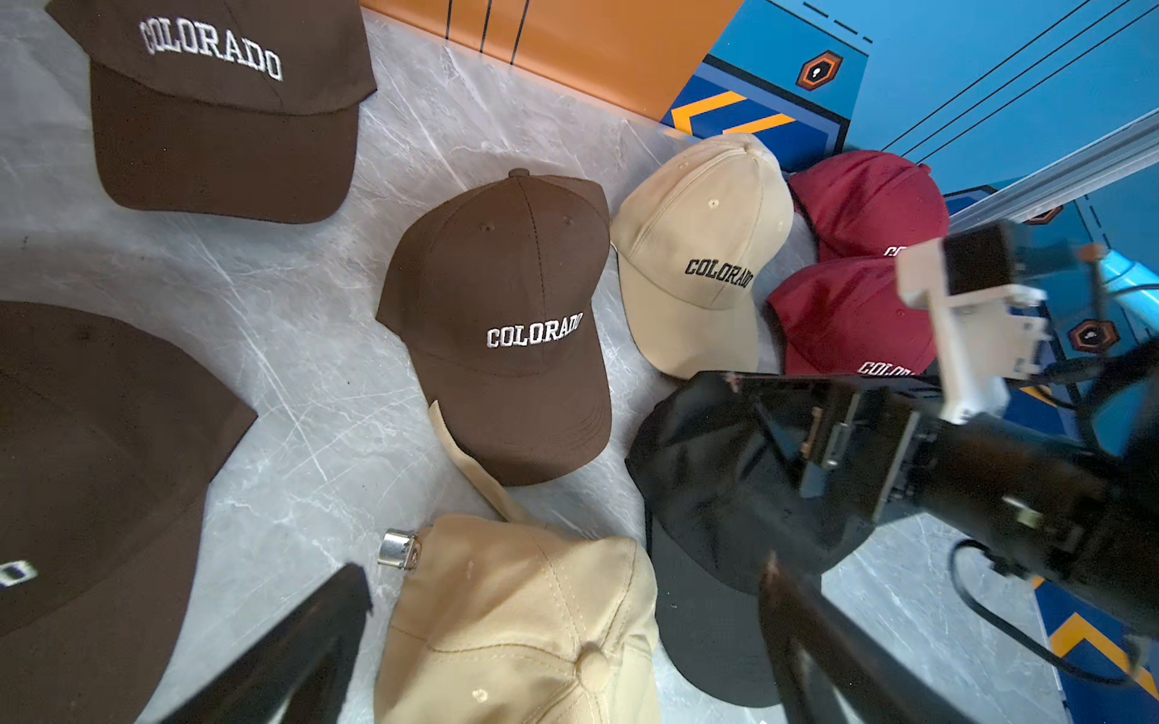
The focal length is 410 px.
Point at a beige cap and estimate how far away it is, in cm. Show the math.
Location: (702, 224)
Edge pixels: (618, 266), (779, 248)
Apparent size = √((779 - 618)² + (266 - 248)²) = 162 px
True size ≈ 16.0 cm
Depth = focal length · true size / apparent size = 410 · 16.0 / 162 = 40.5 cm
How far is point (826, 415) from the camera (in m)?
0.216
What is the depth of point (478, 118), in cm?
41.2
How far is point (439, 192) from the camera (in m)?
0.373
